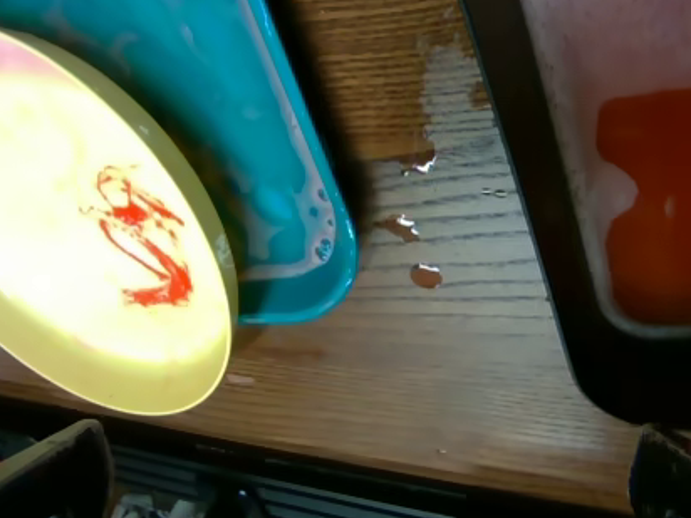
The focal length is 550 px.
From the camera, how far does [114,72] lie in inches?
7.87

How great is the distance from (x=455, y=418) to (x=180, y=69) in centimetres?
19.3

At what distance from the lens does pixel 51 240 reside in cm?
25.6

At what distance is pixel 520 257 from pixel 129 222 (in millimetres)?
158

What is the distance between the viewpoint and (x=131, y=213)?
22.8 centimetres

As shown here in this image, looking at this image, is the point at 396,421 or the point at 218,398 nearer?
the point at 396,421

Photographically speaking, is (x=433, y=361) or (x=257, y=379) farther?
(x=257, y=379)

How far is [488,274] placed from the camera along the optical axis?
0.200 metres

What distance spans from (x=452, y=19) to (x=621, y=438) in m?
0.187

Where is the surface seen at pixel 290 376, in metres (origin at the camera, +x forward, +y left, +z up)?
(0.285, 0.028, -0.061)

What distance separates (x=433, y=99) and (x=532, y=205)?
0.053 meters

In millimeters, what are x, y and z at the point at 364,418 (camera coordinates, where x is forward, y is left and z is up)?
(285, -11, -83)

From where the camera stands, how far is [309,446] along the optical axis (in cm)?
32.1

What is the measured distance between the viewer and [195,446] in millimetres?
364

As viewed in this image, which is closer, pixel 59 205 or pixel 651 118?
pixel 651 118

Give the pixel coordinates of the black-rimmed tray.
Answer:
[540, 272]

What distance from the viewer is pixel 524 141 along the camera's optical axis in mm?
131

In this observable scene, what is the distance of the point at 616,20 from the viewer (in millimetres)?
130
